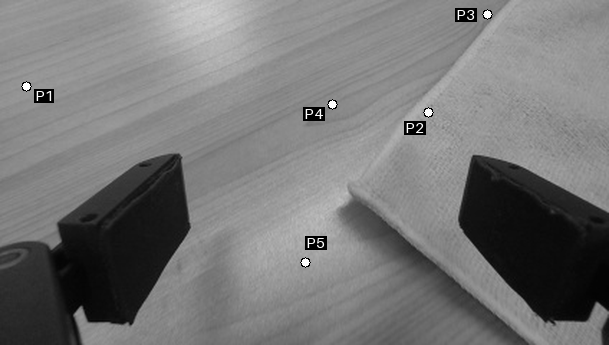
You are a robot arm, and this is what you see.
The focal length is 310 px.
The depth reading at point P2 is 6.3 in.
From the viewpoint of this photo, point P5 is 4.9 in away.
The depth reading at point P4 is 6.4 in.
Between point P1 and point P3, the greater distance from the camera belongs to point P3.
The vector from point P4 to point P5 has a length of 3.2 in.
